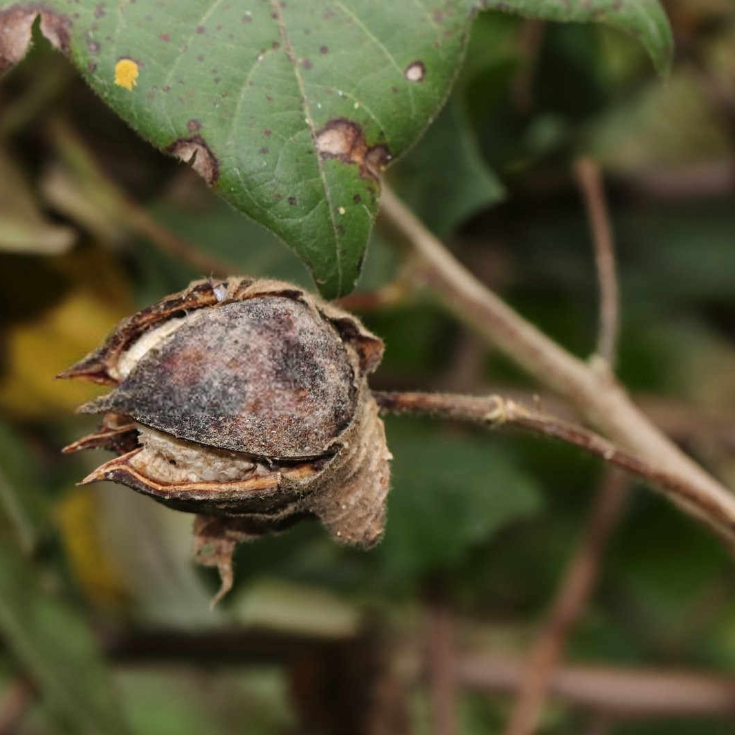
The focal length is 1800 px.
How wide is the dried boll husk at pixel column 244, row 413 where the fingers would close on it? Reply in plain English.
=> The dried boll husk at pixel column 244, row 413: about 0.034 metres.
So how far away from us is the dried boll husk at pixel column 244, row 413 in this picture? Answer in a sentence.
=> The camera is 0.210 metres from the dried boll husk at pixel column 244, row 413.
